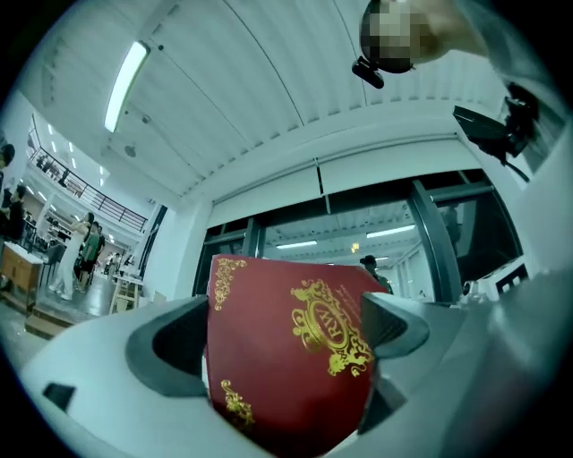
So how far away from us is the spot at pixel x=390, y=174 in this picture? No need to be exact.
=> Depth: 904 mm.
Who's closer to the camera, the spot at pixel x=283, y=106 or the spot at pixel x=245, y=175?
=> The spot at pixel x=283, y=106 is nearer.
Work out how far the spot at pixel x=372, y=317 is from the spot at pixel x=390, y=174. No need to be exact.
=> 1284 mm or so.
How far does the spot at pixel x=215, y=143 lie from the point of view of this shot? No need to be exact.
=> The depth is 1428 mm.
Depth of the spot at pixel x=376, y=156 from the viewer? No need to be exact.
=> 1038 mm from the camera.
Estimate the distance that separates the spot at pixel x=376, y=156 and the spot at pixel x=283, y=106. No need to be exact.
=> ~1038 mm
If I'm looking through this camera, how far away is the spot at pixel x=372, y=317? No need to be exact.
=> About 63 mm from the camera.
